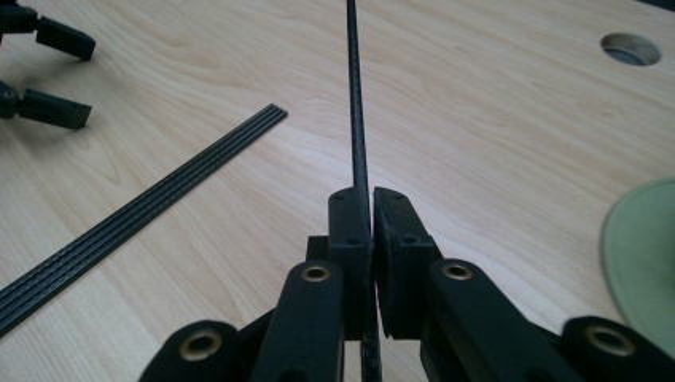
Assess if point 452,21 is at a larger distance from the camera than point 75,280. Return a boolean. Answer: True
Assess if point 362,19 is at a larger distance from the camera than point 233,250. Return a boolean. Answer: True
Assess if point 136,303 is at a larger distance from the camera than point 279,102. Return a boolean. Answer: False
